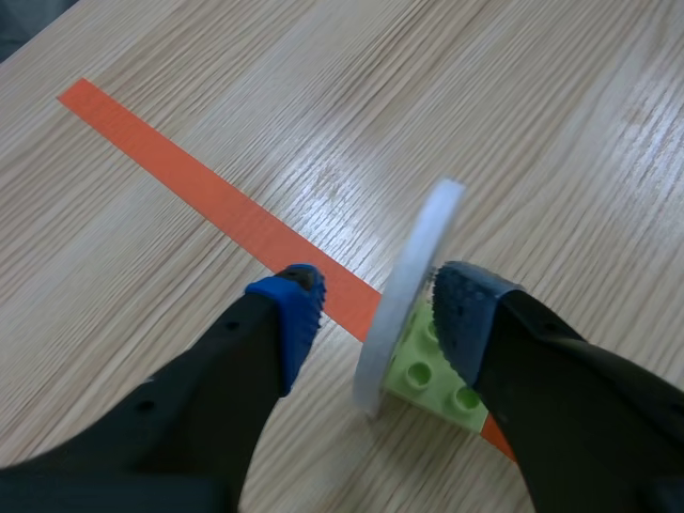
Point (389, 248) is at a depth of 0.178 m.
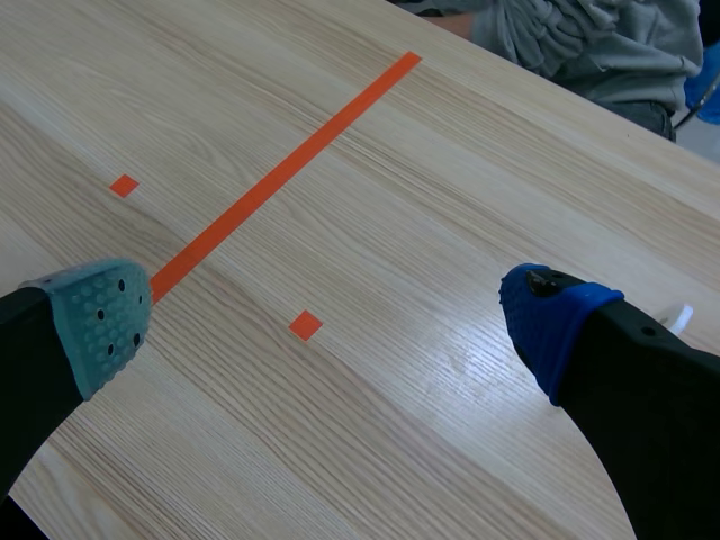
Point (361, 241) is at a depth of 0.390 m.
